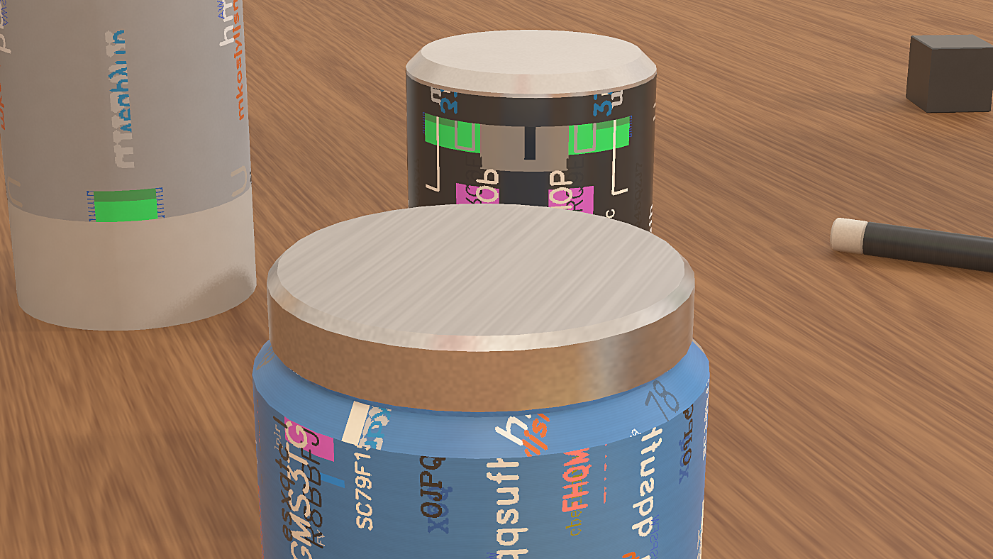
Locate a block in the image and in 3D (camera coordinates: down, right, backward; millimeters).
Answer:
[950,74], at (-109, 242, -876)

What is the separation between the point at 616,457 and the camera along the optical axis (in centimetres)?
28.4

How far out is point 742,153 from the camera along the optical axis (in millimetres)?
804

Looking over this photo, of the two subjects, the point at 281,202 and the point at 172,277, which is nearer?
the point at 172,277

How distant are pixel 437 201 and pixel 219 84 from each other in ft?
0.578

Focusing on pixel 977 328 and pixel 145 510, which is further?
pixel 977 328

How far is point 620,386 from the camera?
285mm

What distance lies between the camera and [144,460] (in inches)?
18.87

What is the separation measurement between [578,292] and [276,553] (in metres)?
0.075

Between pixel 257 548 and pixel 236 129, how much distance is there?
20.1 cm

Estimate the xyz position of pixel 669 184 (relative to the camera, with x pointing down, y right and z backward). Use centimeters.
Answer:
(-4.4, 7.9, -75.3)

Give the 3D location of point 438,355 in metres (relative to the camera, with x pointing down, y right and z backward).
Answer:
(0.013, -0.010, -0.275)

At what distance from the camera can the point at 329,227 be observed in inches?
13.07

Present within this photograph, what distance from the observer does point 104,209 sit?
563 mm

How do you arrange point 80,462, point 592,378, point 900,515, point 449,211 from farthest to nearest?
point 80,462
point 900,515
point 449,211
point 592,378

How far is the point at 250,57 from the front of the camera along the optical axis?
102.0 cm

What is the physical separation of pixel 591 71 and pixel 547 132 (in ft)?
0.063

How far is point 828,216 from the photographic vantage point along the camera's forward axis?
70.6 centimetres
